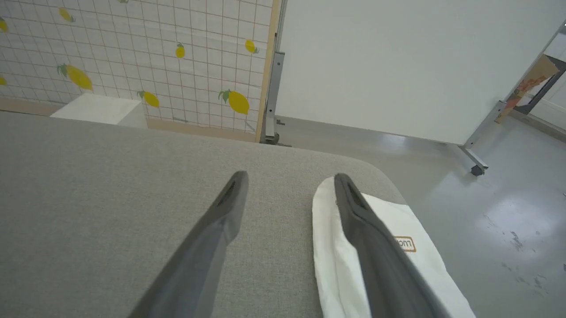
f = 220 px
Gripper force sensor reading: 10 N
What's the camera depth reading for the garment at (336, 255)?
Roughly 23.3 cm from the viewpoint.
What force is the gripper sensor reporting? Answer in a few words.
10 N
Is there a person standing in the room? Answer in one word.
No
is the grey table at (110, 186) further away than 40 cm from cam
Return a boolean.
false
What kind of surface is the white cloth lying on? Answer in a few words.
A grey tabletop
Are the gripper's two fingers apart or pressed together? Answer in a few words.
Apart, gripper open
